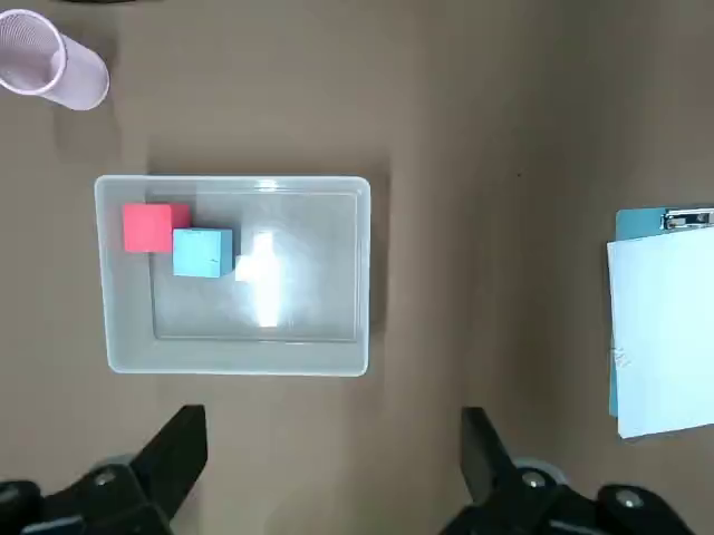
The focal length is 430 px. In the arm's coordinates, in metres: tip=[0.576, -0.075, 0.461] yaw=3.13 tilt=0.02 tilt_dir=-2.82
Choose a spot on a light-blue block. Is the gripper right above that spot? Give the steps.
Light-blue block: pixel (202, 250)
Going straight down, the gripper lands at: (351, 270)
Gap right in the picture ≈ -0.188 m
Gap up in the picture ≈ 0.034 m
Picture right, in the arm's axes = (cos(yaw), sin(yaw)) = (cos(3.13), sin(3.13)) = (-1.000, 0.012)
Picture up, in the arm's axes = (-sin(yaw), cos(yaw)) = (-0.012, -1.000)
Move = gap right * picture right + gap up * picture up = -0.188 * (-1.000, 0.012) + 0.034 * (-0.012, -1.000) = (0.188, -0.036) m
Target = tip + move = (0.576, -0.075) + (0.188, -0.036) = (0.764, -0.111) m
Length of the move = sqrt(0.188^2 + (-0.036)^2) = 0.191 m
Lined up (within 0.02 m)? 0.191 >= 0.02, so no
